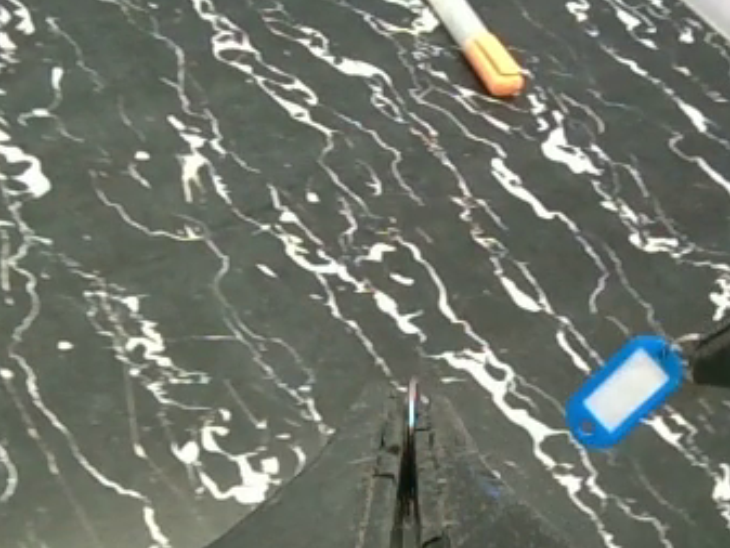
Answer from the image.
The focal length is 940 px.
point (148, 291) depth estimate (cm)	43.8
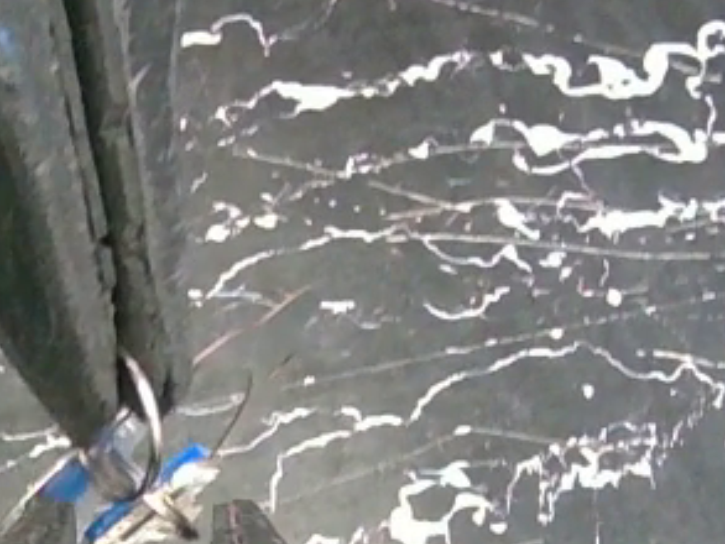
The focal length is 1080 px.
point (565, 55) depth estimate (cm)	53.5
